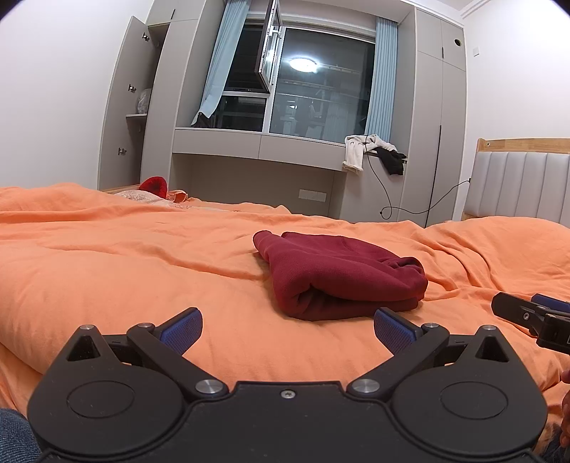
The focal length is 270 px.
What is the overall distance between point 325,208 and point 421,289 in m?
2.210

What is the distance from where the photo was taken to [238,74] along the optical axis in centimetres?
228.6

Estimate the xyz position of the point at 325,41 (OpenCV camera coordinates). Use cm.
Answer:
(40.5, -221.0, 225.3)

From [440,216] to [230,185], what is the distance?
6.191 ft

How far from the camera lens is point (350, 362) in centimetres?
20.6

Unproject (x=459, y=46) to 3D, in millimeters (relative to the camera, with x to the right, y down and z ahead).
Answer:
(1579, -1828, 1534)

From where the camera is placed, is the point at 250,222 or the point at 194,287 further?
the point at 250,222

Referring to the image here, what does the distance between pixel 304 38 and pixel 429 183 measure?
200.5cm

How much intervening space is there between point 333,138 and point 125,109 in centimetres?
205.5

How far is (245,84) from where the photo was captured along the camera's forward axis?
2.332 meters

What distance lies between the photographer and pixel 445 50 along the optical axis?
156.6cm

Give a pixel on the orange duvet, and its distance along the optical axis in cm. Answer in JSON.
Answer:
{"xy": [106, 270], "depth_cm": 26.3}

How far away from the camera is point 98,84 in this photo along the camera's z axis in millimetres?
1307

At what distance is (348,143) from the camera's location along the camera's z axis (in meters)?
1.817

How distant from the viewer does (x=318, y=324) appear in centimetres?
26.8

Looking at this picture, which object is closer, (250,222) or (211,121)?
(250,222)

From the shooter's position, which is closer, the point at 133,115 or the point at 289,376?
the point at 289,376

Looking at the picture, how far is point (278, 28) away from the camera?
2017mm
